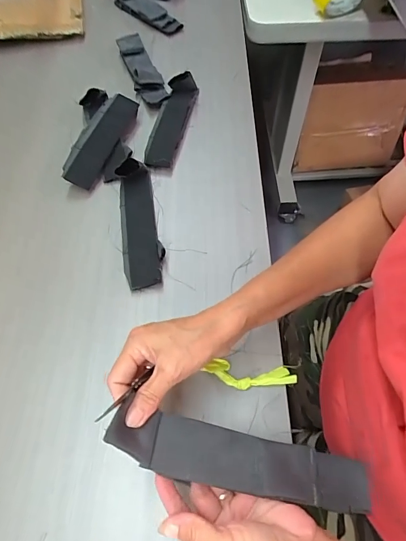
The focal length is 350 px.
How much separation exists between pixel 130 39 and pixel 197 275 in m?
0.511

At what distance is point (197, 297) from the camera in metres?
0.445

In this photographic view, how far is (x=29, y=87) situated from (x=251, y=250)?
543 millimetres

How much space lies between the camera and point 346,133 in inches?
48.11

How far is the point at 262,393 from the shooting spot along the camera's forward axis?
0.385 m

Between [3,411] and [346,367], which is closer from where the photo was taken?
[346,367]

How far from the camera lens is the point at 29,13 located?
711 mm

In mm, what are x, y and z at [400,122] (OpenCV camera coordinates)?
(684, -511, 1215)

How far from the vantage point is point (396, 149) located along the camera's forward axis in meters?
1.295

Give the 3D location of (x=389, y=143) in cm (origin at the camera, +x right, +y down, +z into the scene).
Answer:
(67.4, -45.7, 126.6)

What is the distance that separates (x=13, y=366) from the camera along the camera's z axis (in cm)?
45.7

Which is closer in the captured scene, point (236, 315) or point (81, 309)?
point (236, 315)

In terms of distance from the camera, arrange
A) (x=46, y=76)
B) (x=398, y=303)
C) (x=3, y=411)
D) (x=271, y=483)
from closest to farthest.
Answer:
(x=398, y=303), (x=271, y=483), (x=3, y=411), (x=46, y=76)

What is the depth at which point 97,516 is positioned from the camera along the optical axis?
0.397 meters

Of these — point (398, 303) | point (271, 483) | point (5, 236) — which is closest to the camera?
point (398, 303)

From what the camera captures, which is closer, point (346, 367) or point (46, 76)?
point (346, 367)

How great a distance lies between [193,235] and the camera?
1.596 feet

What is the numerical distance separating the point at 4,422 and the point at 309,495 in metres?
0.367

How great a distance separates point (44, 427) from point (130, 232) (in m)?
0.270

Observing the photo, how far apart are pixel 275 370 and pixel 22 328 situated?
0.328m

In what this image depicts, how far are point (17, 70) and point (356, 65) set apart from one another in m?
1.054

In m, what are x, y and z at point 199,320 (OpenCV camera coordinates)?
(-0.003, 0.044, 0.309)

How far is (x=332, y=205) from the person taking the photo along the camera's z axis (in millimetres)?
1343
